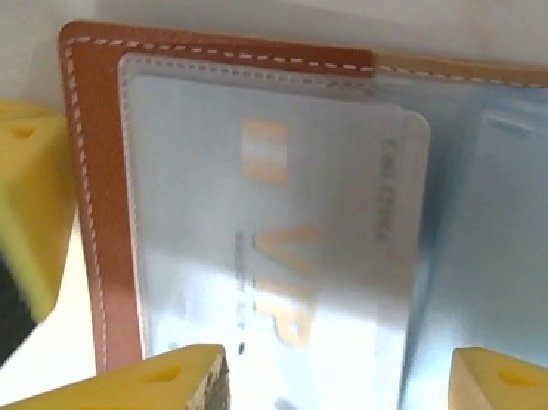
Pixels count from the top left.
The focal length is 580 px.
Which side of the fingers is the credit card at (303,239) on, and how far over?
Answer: Left: 7 mm
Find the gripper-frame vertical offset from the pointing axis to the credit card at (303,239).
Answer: Up: 12 mm
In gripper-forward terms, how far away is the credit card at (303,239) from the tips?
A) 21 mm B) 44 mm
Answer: A) 21 mm
